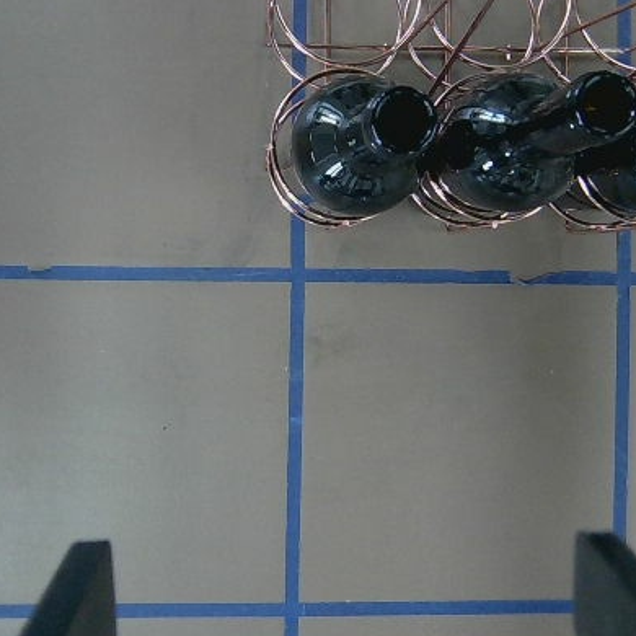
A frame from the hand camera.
(1) what sideways move puts the gripper in line with the bottle mouths located at (x=403, y=124)?
Solution: right: 3.4 cm
(2) What's the camera's distance to the bottle mouths located at (x=403, y=124)?
Solution: around 28.8 cm
(3) Which way, up or down in the wrist camera picture, should the jaws move so they point straight at the bottle mouths located at (x=403, y=124)?
Solution: up
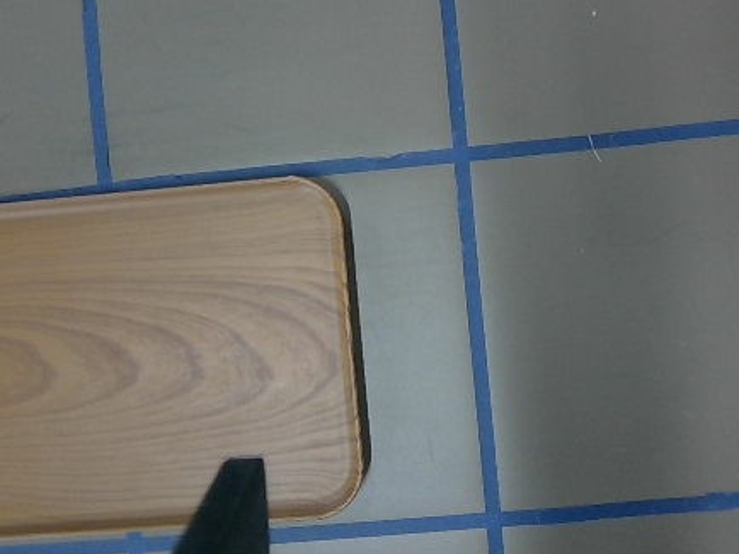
(4) what sideways move puts the gripper in line with the wooden tray located at (x=130, y=352)?
Solution: left: 22.5 cm
(5) What's the camera's distance to the wooden tray located at (x=130, y=352)?
Solution: around 53.3 cm
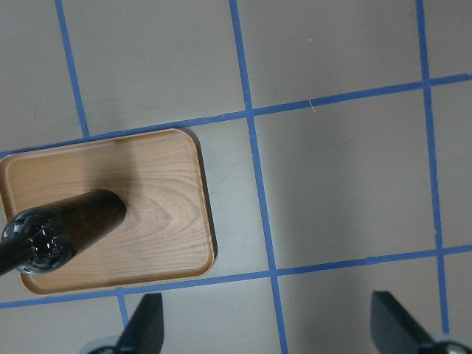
(6) what sideways move puts the gripper in line with the bottle located at (x=59, y=236)?
Solution: left: 20.0 cm
(7) What's the camera's distance to the tray located at (x=162, y=184)?
Solution: around 50.5 cm
